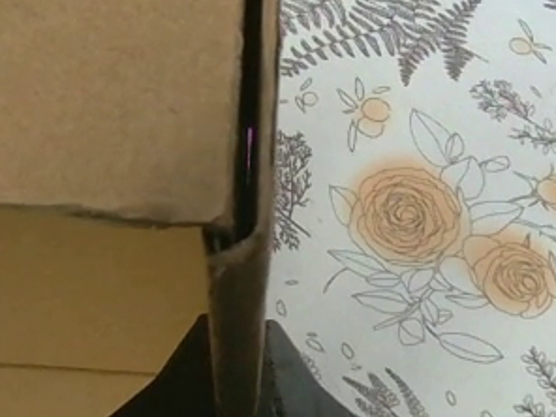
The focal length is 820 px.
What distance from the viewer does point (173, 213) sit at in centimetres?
7.0

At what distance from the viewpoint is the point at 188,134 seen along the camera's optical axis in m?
0.073

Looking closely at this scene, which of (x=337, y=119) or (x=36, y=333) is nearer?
(x=36, y=333)

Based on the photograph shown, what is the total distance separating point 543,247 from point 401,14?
10.9 cm

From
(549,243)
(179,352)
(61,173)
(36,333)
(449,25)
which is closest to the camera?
(61,173)

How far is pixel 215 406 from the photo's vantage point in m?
0.099

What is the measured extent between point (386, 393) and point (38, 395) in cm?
10.4

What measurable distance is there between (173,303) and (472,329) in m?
0.120

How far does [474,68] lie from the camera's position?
314mm

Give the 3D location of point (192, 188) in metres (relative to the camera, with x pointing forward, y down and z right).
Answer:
(0.071, -0.002, -0.008)

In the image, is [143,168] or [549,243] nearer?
[143,168]

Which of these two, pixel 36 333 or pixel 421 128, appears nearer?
pixel 36 333

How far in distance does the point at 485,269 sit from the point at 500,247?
0.011 meters

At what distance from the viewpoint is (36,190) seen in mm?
70

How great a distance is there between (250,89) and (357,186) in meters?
0.207

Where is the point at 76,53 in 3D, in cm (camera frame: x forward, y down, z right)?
(7.6, -1.5, -1.9)

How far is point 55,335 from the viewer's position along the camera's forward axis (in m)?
0.196

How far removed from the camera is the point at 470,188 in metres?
0.288

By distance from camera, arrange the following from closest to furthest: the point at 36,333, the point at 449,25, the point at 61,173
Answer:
the point at 61,173
the point at 36,333
the point at 449,25

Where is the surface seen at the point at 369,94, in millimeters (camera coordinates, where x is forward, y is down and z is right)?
(305, -42, 33)

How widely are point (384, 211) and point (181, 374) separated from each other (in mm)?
179

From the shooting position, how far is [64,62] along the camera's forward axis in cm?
7.6

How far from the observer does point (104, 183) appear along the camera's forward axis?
71 millimetres
